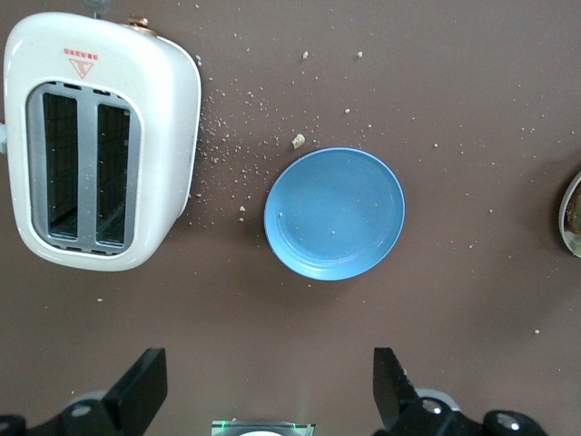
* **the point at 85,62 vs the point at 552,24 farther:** point at 552,24
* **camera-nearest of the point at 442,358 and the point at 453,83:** point at 453,83
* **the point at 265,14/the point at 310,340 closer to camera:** point at 265,14
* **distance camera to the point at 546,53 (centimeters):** 45.3
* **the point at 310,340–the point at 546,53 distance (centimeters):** 53.4
